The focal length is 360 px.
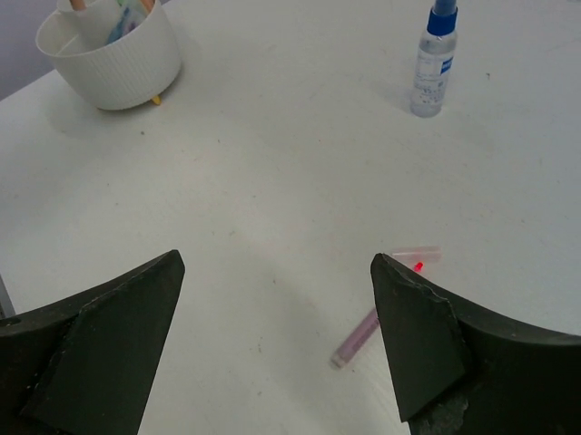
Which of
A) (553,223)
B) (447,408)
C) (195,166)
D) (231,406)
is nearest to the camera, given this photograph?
(447,408)

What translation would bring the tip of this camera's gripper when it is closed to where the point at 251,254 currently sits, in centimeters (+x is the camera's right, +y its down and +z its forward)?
(-2.9, 1.2, 17.8)

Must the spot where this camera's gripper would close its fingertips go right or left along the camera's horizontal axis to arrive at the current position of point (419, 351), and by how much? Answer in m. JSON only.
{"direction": "right", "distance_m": 0.042}

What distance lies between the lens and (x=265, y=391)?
266 millimetres

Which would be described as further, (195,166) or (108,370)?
(195,166)

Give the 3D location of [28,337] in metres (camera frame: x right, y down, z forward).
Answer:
(-0.048, 0.021, 0.064)

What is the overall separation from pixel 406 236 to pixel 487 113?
0.562ft

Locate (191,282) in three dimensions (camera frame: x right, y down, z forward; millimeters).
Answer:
(-91, 54, 323)

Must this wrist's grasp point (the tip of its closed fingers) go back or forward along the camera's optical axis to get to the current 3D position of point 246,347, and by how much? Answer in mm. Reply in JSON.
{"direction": "forward", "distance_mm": 135}

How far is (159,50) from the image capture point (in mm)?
418

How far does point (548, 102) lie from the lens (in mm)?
361

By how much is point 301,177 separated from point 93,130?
294 millimetres

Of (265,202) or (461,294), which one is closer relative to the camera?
(461,294)

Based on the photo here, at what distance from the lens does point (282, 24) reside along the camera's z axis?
20.00 inches

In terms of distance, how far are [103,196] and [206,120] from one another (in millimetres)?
147

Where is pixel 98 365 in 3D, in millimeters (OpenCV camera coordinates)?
(-47, 35, 86)

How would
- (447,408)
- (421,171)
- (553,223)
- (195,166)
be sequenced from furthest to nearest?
1. (195,166)
2. (421,171)
3. (553,223)
4. (447,408)

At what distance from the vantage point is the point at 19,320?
78 mm

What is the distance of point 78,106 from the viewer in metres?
0.490

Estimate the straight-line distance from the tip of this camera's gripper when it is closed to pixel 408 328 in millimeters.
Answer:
62

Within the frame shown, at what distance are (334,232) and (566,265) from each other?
185 mm

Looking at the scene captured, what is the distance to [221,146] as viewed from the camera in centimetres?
40.4

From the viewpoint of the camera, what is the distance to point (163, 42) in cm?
42.0

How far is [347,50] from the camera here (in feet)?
1.491

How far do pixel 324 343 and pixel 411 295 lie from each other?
0.613ft

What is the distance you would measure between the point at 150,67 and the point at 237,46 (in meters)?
0.138

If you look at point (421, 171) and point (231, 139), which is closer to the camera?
point (421, 171)
